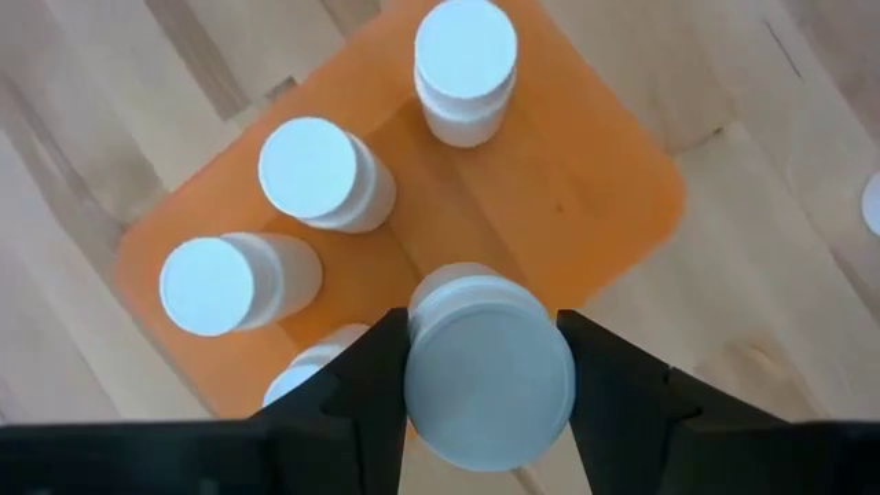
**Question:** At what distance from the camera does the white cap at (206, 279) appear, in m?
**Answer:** 0.159 meters.

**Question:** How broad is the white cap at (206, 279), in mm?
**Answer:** 35 millimeters.

